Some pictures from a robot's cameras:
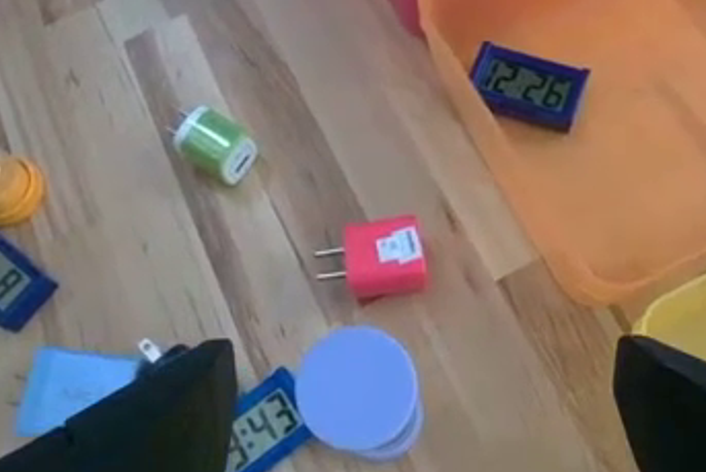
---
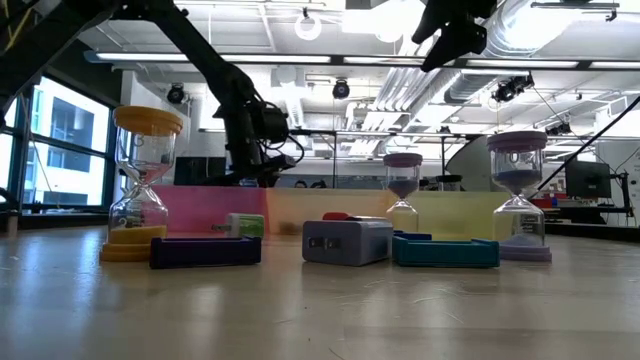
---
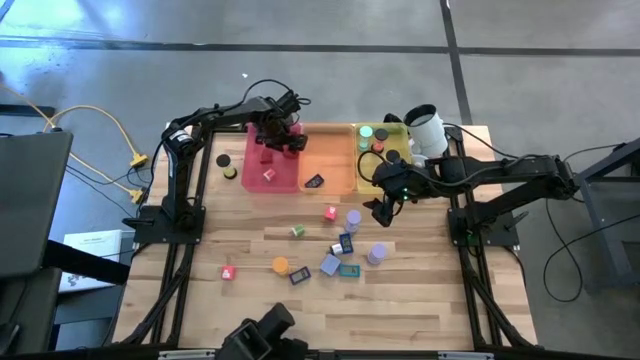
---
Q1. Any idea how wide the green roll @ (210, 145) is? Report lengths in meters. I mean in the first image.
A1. 0.043 m.

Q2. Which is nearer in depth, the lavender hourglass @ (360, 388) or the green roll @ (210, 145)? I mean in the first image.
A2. The lavender hourglass.

